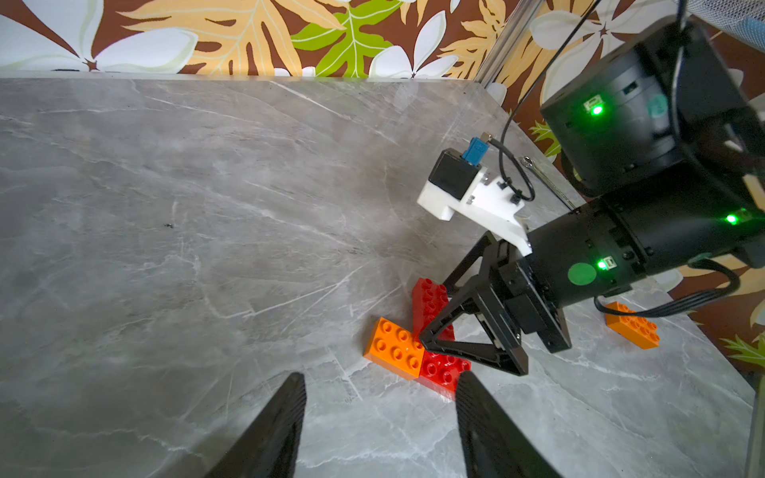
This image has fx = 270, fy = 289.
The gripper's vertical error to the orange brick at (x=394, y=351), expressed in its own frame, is 9.9 cm down.
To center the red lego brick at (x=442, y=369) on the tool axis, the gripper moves 5.5 cm right and 12.1 cm down.
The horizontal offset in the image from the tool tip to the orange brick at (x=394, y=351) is 1.2 cm right.
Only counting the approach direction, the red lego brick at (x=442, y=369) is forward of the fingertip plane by 10.2 cm.
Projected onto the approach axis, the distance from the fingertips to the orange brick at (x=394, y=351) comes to 10.2 cm.
